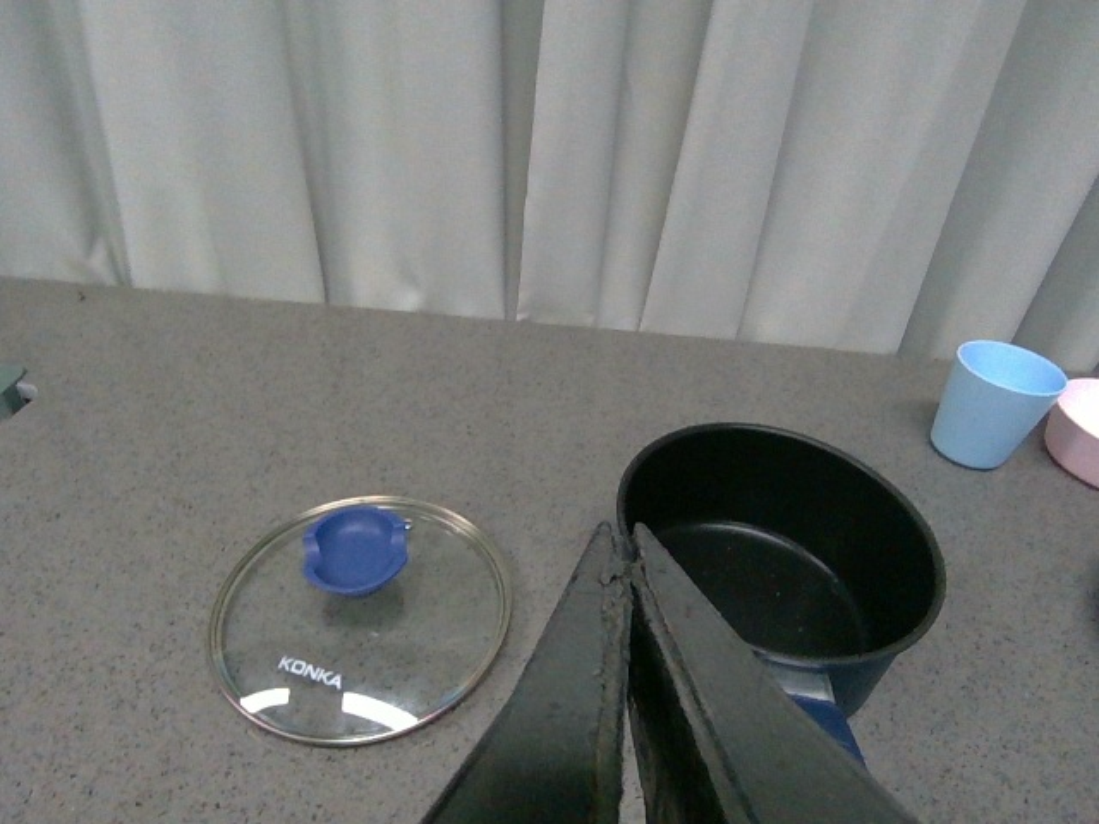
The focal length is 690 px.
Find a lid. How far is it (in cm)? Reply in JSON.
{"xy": [337, 651], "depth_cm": 37.0}
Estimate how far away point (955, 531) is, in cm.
49.1
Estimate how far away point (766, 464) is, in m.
0.43
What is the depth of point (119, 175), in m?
0.62
